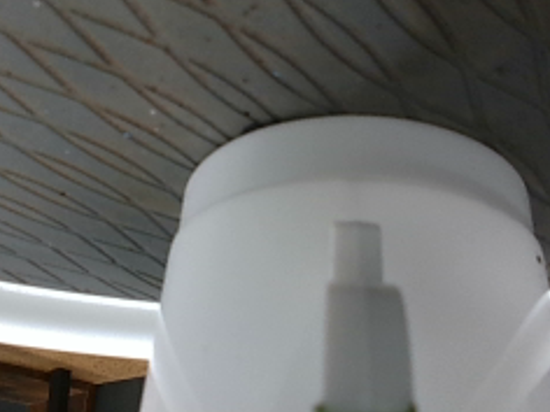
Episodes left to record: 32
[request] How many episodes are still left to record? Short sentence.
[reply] There are 32 episodes left to record.
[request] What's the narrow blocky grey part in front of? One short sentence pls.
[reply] It's in front of the big white rounded object.
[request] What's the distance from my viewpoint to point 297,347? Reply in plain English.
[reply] Roughly 93 mm from the viewpoint.
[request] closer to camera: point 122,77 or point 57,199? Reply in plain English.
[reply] Closer: point 122,77
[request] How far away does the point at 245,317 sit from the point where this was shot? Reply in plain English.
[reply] 99 mm from the camera.
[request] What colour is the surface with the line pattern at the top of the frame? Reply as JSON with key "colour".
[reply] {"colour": "grey"}
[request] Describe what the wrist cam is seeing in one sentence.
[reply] A close-up of a large, smooth rounded object with a blocky part in front of it, set against a dark surface covered in crisscrossing lines.
